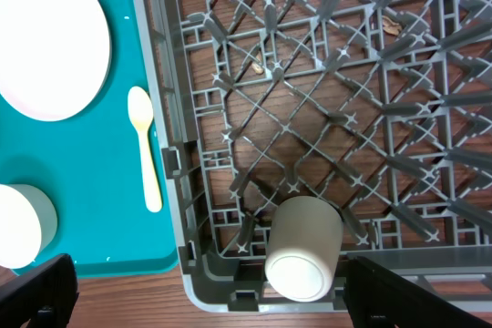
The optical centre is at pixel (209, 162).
**Question:** camera frame (x right, y up, z backward): where is the white cup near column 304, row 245 relative to the fingertip point, in centimeters?
**Answer:** (8.0, -3.5, -15.3)

